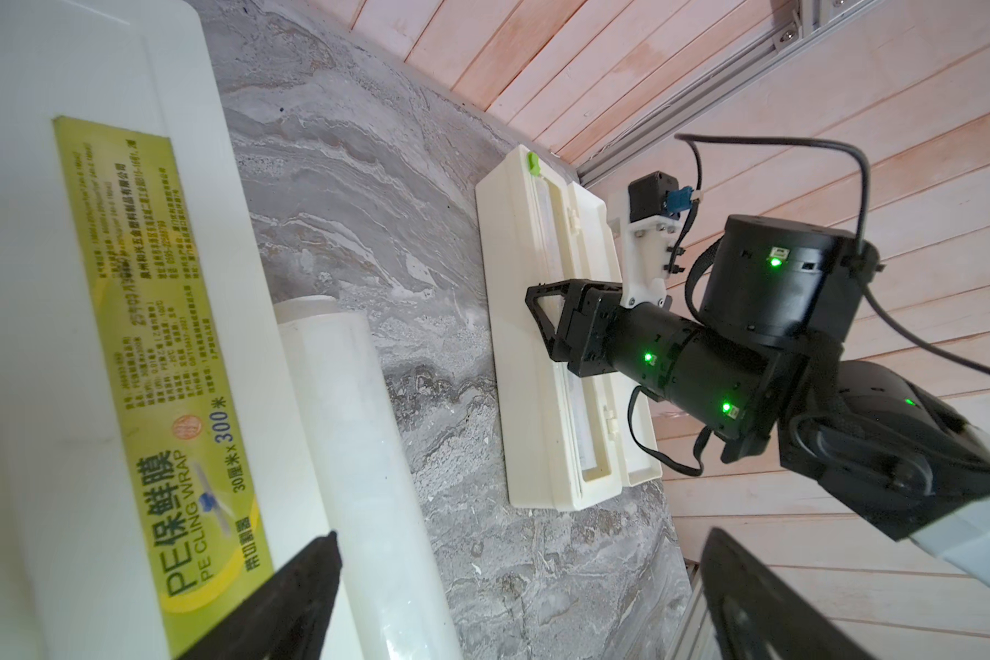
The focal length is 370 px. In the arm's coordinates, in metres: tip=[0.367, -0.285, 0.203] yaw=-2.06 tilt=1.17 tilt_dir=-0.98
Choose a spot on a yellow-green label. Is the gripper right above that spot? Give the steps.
Yellow-green label: pixel (185, 452)
Spot straight below the gripper: (343, 547)
Offset right in the picture ≈ -0.062 m
Offset up in the picture ≈ 0.026 m
Picture right, in the arm's axes = (cos(yaw), sin(yaw)) = (cos(-2.06), sin(-2.06)) = (-0.470, -0.883)
Picture up, in the arm's axes = (-sin(yaw), cos(yaw)) = (0.883, -0.470)
Move = offset right × picture right + offset up × picture up = -0.062 × (-0.470, -0.883) + 0.026 × (0.883, -0.470) = (0.052, 0.043) m
New position = tip + move = (0.367, -0.285) + (0.052, 0.043) = (0.419, -0.242) m
Distance to move = √(0.052² + 0.043²) = 0.067 m
Lined up (within 0.02 m)? 0.067 ≥ 0.02, so no
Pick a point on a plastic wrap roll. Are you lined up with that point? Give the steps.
Plastic wrap roll: pixel (394, 587)
Spot straight below the gripper: (343, 547)
Offset right in the picture ≈ 0.038 m
Offset up in the picture ≈ -0.017 m
Picture right, in the arm's axes = (cos(yaw), sin(yaw)) = (cos(-2.06), sin(-2.06)) = (-0.470, -0.883)
Picture up, in the arm's axes = (-sin(yaw), cos(yaw)) = (0.883, -0.470)
Move = offset right × picture right + offset up × picture up = 0.038 × (-0.470, -0.883) + (-0.017) × (0.883, -0.470) = (-0.033, -0.026) m
New position = tip + move = (0.367, -0.285) + (-0.033, -0.026) = (0.334, -0.311) m
Distance to move = √((-0.033)² + (-0.026)²) = 0.042 m
Lined up (within 0.02 m)? 0.042 ≥ 0.02, so no
